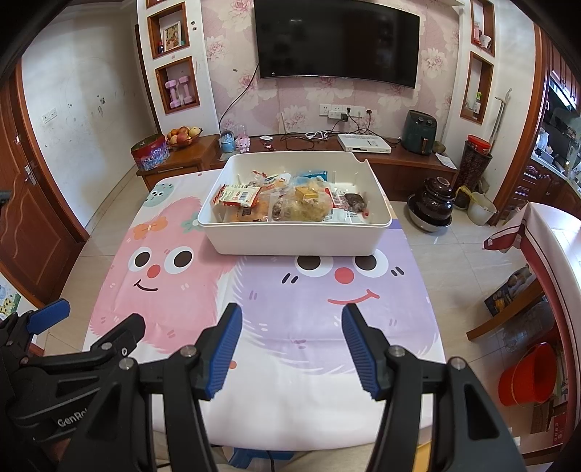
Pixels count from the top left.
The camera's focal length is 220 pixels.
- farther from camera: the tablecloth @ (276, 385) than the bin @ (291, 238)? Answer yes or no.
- No
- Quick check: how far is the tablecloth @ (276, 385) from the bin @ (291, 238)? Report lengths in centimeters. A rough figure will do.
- ~22cm
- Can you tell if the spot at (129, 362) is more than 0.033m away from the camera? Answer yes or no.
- Yes
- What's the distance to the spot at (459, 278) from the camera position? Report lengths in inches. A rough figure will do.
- ~42in
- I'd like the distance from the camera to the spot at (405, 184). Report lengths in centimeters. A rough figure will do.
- ~136cm
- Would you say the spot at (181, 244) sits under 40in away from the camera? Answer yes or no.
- Yes
